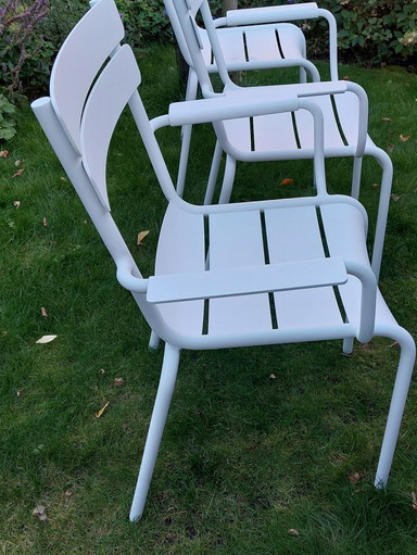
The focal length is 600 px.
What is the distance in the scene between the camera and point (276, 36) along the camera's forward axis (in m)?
2.70

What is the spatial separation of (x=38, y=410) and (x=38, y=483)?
286mm

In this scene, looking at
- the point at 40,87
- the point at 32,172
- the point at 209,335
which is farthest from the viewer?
the point at 40,87

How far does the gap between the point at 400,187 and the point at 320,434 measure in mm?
1490

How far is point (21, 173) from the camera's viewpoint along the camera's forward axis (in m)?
3.14

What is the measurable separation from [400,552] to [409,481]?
9.2 inches

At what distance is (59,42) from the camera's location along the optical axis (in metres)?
3.93

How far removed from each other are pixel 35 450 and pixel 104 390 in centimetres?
31

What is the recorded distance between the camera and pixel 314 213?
172cm

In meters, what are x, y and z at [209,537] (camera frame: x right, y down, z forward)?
(0.00, 0.72, 1.62)

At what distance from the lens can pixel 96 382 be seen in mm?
2092

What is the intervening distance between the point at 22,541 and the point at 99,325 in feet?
2.79

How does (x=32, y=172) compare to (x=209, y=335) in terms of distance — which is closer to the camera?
(x=209, y=335)

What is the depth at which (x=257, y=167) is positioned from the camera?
297cm

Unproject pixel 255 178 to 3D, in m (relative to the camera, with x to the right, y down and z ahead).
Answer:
(0.23, -0.47, 2.90)

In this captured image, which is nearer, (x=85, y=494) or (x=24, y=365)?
(x=85, y=494)

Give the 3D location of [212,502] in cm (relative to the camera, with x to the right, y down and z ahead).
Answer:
(1, 66, 170)

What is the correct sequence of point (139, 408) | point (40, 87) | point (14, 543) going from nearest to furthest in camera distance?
point (14, 543)
point (139, 408)
point (40, 87)

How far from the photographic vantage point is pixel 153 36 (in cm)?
441

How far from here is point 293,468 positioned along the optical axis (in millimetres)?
1764

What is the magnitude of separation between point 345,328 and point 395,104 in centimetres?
255

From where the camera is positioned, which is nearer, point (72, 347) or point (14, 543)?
point (14, 543)

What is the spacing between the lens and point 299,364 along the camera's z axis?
2090 millimetres
